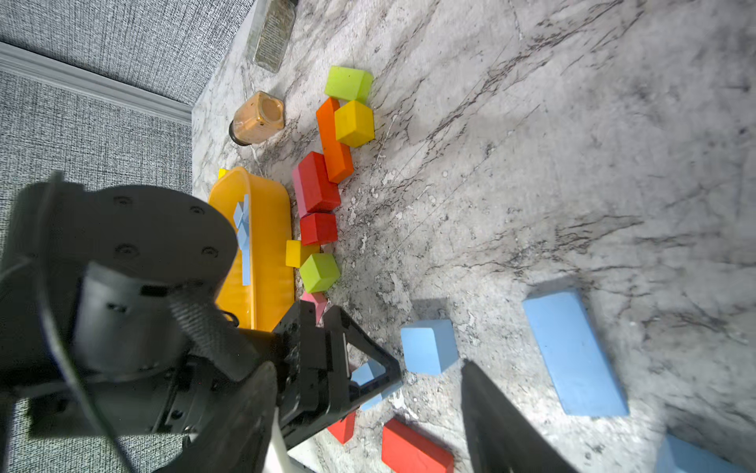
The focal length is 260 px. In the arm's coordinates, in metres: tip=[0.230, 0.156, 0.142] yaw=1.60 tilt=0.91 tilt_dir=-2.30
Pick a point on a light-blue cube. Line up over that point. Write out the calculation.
Light-blue cube: pixel (371, 370)
Where the gripper would land: (494, 321)
Offset right in the image ≈ -0.094 m
Offset up in the image ≈ -0.048 m
Image right, in the arm's axes = (cos(yaw), sin(yaw)) = (cos(1.60), sin(1.60)) = (-0.029, 1.000)
Image up, in the arm's axes = (-sin(yaw), cos(yaw)) = (-1.000, -0.029)
Move = offset right × image right + offset up × image up = -0.094 × (-0.029, 1.000) + (-0.048) × (-1.000, -0.029) = (0.051, -0.093) m
Target = tip + move = (0.230, 0.156) + (0.051, -0.093) = (0.281, 0.063) m
Distance to move = √(0.051² + (-0.093)²) = 0.106 m
Lined up before the move (within 0.02 m)? 0.106 ≥ 0.02, so no
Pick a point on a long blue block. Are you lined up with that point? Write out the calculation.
Long blue block: pixel (681, 457)
Where the gripper would land: (494, 321)
Offset right in the image ≈ 0.083 m
Offset up in the image ≈ -0.042 m
Image right, in the arm's axes = (cos(yaw), sin(yaw)) = (cos(1.60), sin(1.60)) = (-0.029, 1.000)
Image up, in the arm's axes = (-sin(yaw), cos(yaw)) = (-1.000, -0.029)
Move = offset right × image right + offset up × image up = 0.083 × (-0.029, 1.000) + (-0.042) × (-1.000, -0.029) = (0.040, 0.084) m
Target = tip + move = (0.230, 0.156) + (0.040, 0.084) = (0.270, 0.240) m
Distance to move = √(0.040² + 0.084²) = 0.093 m
Lined up (within 0.02 m)? 0.093 ≥ 0.02, so no
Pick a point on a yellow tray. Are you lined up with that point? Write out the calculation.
Yellow tray: pixel (258, 302)
Where the gripper would land: (494, 321)
Offset right in the image ≈ -0.240 m
Offset up in the image ≈ -0.007 m (as if seen from straight overhead; perspective puts the point's pixel above the landing spot)
Image right, in the arm's axes = (cos(yaw), sin(yaw)) = (cos(1.60), sin(1.60)) = (-0.029, 1.000)
Image up, in the arm's axes = (-sin(yaw), cos(yaw)) = (-1.000, -0.029)
Move = offset right × image right + offset up × image up = -0.240 × (-0.029, 1.000) + (-0.007) × (-1.000, -0.029) = (0.014, -0.240) m
Target = tip + move = (0.230, 0.156) + (0.014, -0.240) = (0.244, -0.084) m
Distance to move = √(0.014² + (-0.240)²) = 0.240 m
Lined up (within 0.02 m)? 0.240 ≥ 0.02, so no
